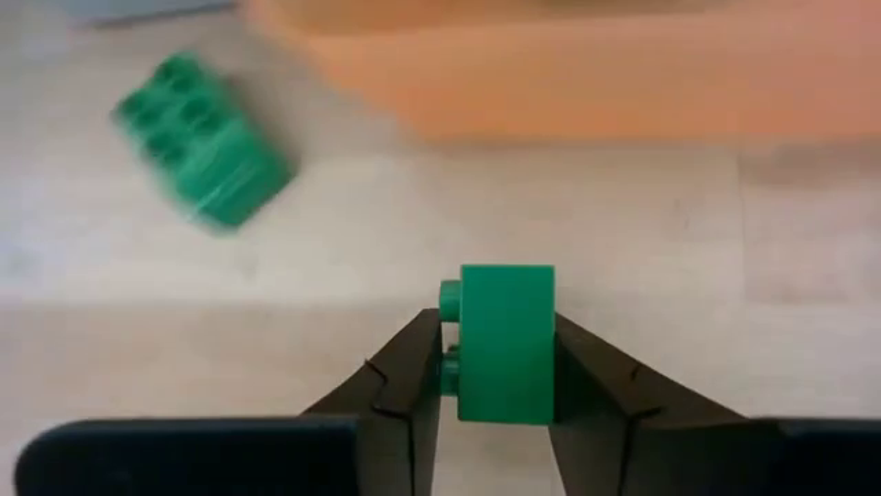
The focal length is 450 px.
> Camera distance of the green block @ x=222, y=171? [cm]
13.8cm
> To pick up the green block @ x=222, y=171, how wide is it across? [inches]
1.3in
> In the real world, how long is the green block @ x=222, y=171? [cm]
5.2cm
